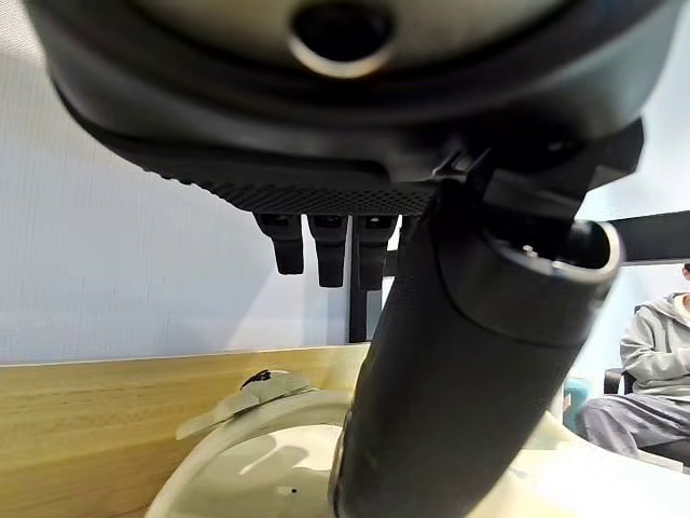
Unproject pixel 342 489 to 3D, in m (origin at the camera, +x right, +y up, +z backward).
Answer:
(-0.005, -0.062, -0.094)

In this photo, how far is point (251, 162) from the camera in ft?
0.204

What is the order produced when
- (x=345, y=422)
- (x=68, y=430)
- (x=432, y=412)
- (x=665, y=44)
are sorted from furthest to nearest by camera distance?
(x=68, y=430) → (x=345, y=422) → (x=432, y=412) → (x=665, y=44)

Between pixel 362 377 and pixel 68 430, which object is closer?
pixel 362 377

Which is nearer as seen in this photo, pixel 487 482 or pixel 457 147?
pixel 457 147

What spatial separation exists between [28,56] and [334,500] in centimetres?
24.8

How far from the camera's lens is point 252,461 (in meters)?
0.163

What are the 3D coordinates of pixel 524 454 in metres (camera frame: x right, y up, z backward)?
(0.072, -0.081, -0.146)

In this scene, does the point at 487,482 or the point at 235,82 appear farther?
the point at 487,482

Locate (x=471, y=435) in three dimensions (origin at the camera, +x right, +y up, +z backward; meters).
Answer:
(0.024, -0.035, -0.071)

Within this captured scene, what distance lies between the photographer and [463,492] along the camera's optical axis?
8.3cm

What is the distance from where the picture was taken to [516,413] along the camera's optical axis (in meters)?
0.067

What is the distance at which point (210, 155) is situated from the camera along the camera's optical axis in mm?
60

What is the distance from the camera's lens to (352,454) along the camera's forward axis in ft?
0.293

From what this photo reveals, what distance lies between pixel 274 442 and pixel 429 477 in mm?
111

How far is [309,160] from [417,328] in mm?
38

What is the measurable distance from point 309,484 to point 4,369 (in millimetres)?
135

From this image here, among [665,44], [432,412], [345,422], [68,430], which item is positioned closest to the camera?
[665,44]

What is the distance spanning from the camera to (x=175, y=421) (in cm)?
16.8

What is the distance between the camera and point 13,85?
15.9cm

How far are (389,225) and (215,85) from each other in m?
0.085

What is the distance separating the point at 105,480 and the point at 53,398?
4.4 centimetres

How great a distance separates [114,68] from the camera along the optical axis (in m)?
0.046
